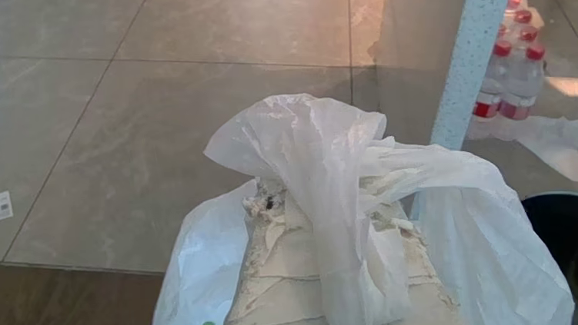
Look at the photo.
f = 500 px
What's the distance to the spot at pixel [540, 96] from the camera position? 1243 millimeters
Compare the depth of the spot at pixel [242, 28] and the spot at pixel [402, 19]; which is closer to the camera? the spot at pixel [402, 19]
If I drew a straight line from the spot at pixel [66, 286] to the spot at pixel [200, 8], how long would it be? 956 millimeters
